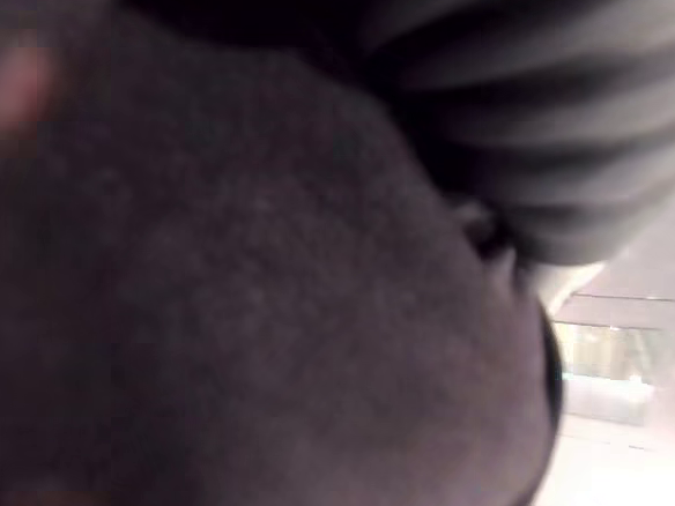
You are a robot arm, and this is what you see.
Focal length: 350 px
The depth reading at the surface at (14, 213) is 3.2 inches.
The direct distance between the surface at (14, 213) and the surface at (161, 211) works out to 1.2 inches.
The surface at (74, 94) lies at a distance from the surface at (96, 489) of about 3.7 inches.
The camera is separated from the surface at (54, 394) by 3.1 inches.
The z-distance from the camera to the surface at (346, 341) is 3.7 inches.
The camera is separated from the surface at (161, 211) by 3.5 inches.
